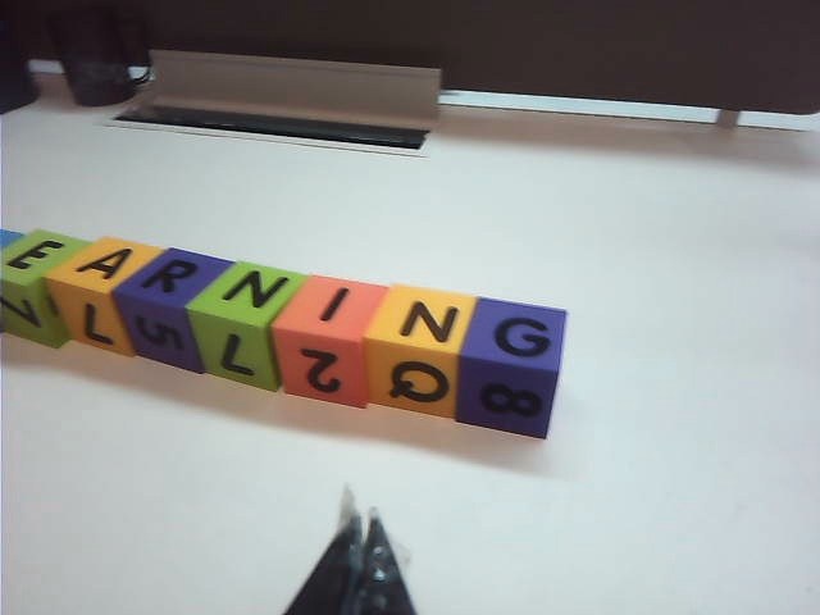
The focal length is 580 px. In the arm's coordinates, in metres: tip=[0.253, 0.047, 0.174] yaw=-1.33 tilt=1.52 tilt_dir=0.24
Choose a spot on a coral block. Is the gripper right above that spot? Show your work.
Coral block: pixel (320, 327)
Going straight down, the gripper lands: below the image
Gap right in the image ≈ -0.046 m
Gap up in the image ≈ 0.189 m
Image right, in the arm's axes = (cos(yaw), sin(yaw)) = (cos(-1.33), sin(-1.33)) = (0.238, -0.971)
Image up, in the arm's axes = (-sin(yaw), cos(yaw)) = (0.971, 0.238)
Move = gap right × image right + gap up × image up = -0.046 × (0.238, -0.971) + 0.189 × (0.971, 0.238) = (0.173, 0.090) m
Goal = tip + move = (0.253, 0.047) + (0.173, 0.090) = (0.426, 0.137) m
Distance to move = √(0.173² + 0.090²) = 0.195 m
Lined up (within 0.02 m)? 0.195 ≥ 0.02, so no
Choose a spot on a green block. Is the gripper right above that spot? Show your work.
Green block: pixel (232, 313)
Going straight down, the gripper lands: below the image
Gap right in the image ≈ -0.096 m
Gap up in the image ≈ 0.200 m
Image right, in the arm's axes = (cos(yaw), sin(yaw)) = (cos(-1.33), sin(-1.33)) = (0.238, -0.971)
Image up, in the arm's axes = (-sin(yaw), cos(yaw)) = (0.971, 0.238)
Move = gap right × image right + gap up × image up = -0.096 × (0.238, -0.971) + 0.200 × (0.971, 0.238) = (0.171, 0.141) m
Goal = tip + move = (0.253, 0.047) + (0.171, 0.141) = (0.424, 0.188) m
Distance to move = √(0.171² + 0.141²) = 0.222 m
Lined up (within 0.02 m)? 0.222 ≥ 0.02, so no
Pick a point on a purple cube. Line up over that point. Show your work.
Purple cube: pixel (514, 342)
Going straight down, the gripper lands: below the image
Gap right in the image ≈ 0.054 m
Gap up in the image ≈ 0.178 m
Image right, in the arm's axes = (cos(yaw), sin(yaw)) = (cos(-1.33), sin(-1.33)) = (0.238, -0.971)
Image up, in the arm's axes = (-sin(yaw), cos(yaw)) = (0.971, 0.238)
Move = gap right × image right + gap up × image up = 0.054 × (0.238, -0.971) + 0.178 × (0.971, 0.238) = (0.186, -0.010) m
Goal = tip + move = (0.253, 0.047) + (0.186, -0.010) = (0.439, 0.037) m
Distance to move = √(0.186² + (-0.010)²) = 0.186 m
Already lined up (within 0.02 m)? 0.186 ≥ 0.02, so no
